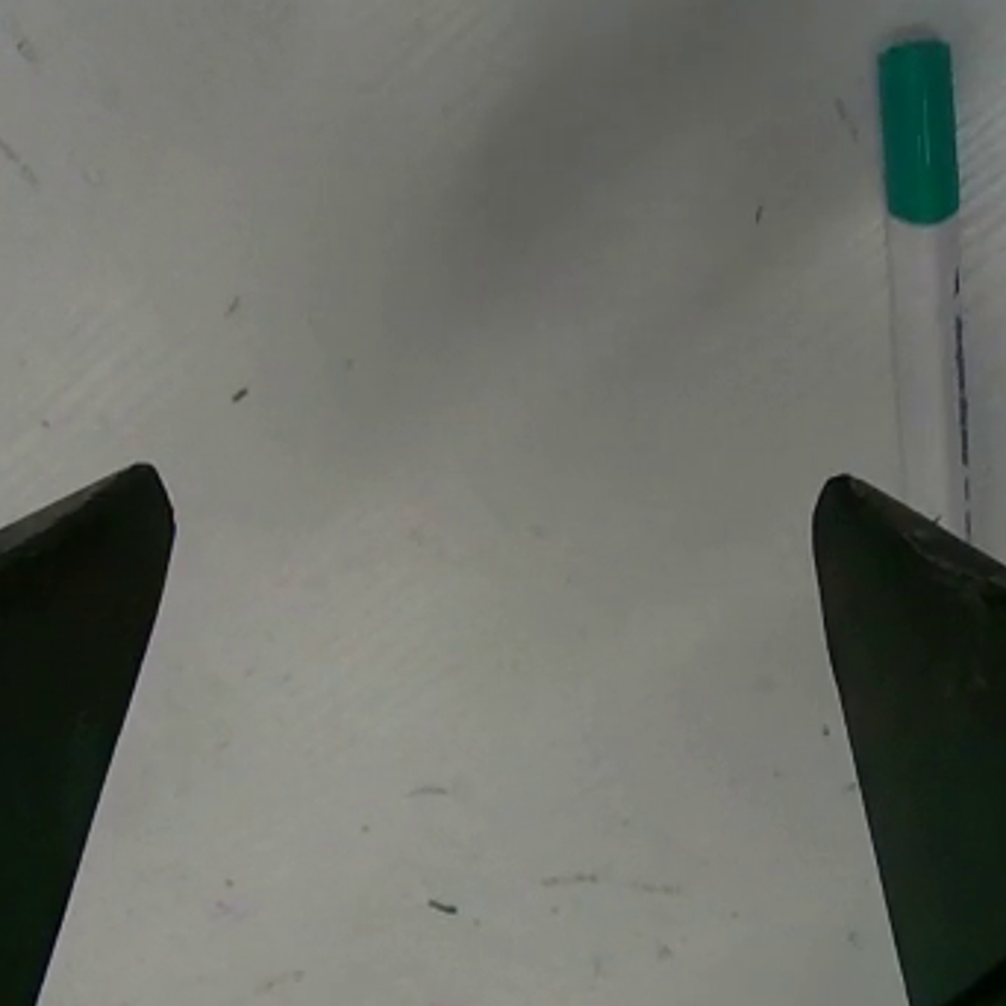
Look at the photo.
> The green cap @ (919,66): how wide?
~1.2 cm.
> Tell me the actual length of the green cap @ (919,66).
~3.3 cm.
